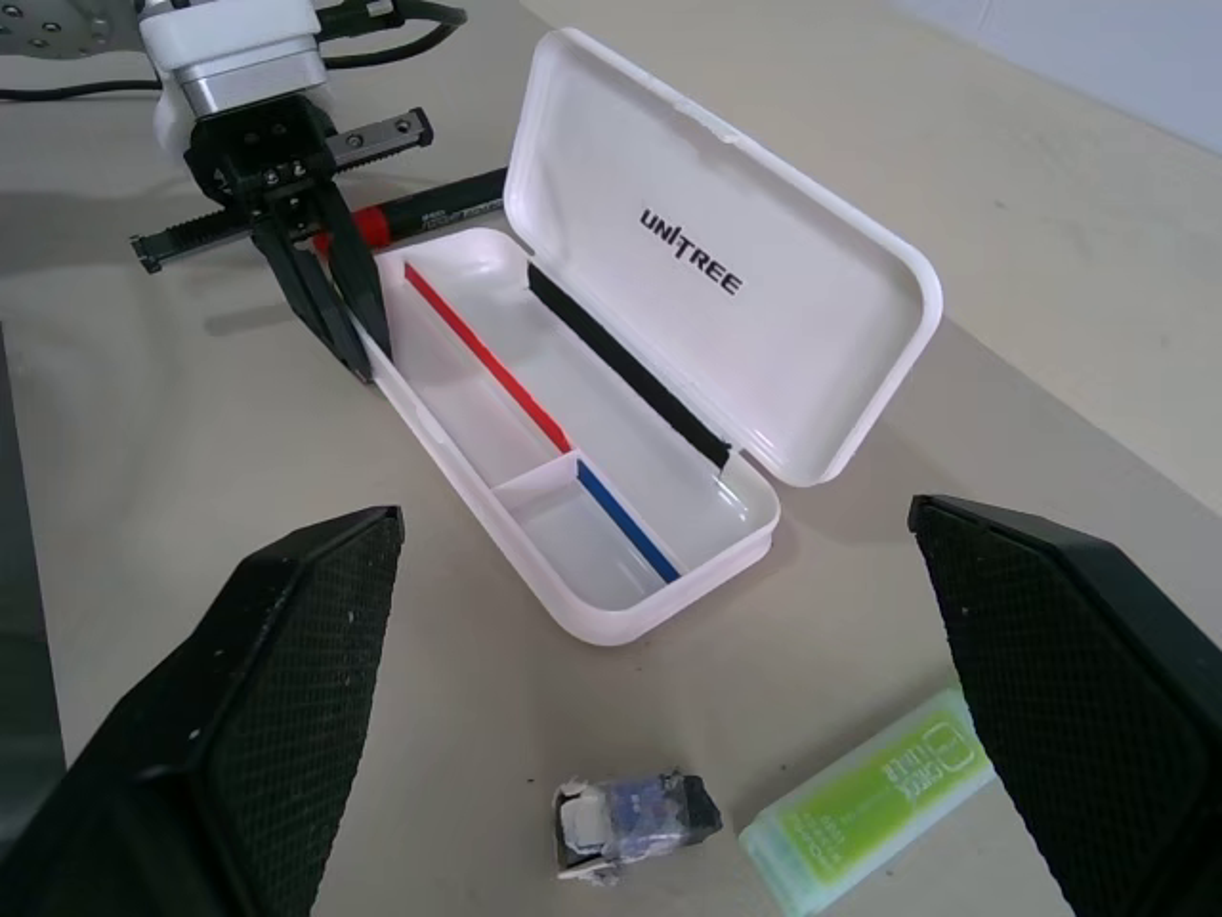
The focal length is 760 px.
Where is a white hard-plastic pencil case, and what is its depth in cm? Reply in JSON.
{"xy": [701, 310], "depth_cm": 26.2}
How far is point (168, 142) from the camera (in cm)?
26.2
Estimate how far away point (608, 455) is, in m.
0.274
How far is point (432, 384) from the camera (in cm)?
29.3
